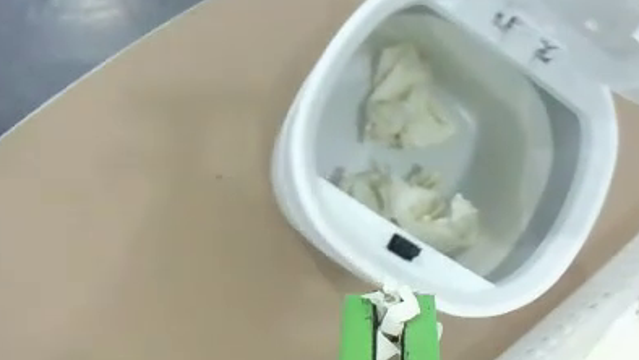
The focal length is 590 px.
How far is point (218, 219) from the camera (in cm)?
33.2
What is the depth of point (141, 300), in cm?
31.5
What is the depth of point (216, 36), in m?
0.34
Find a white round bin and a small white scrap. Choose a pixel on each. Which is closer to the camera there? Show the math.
White round bin: at (539, 172), depth ~ 30.7 cm
Small white scrap: at (406, 115), depth ~ 34.4 cm
Depths: 30.7 < 34.4
Closer to the camera: white round bin
